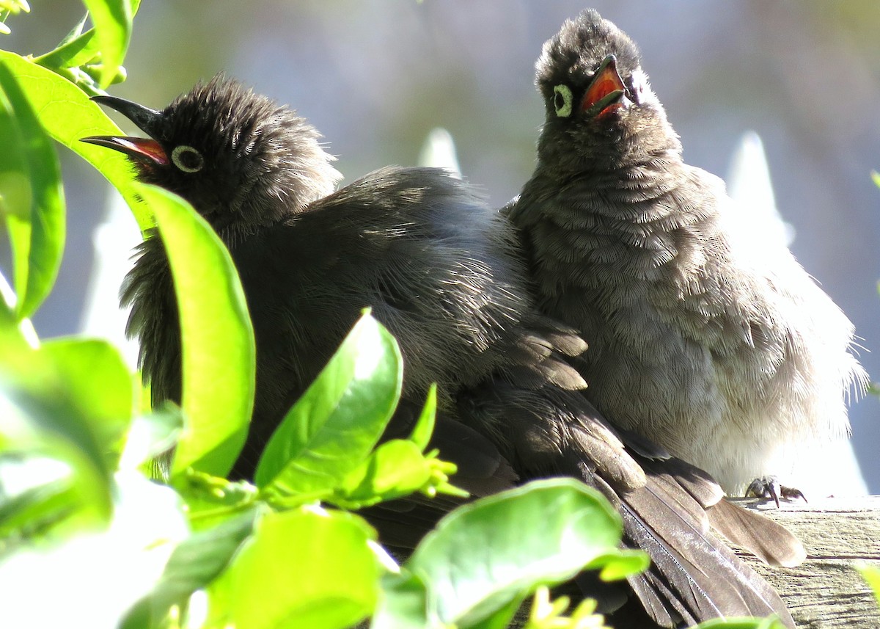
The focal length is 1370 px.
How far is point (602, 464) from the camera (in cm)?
25.8
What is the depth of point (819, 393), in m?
0.30
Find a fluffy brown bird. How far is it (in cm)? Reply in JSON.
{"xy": [674, 278], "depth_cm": 28.5}
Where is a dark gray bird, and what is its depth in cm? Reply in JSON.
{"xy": [433, 326], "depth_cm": 27.7}
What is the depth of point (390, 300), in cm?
28.3
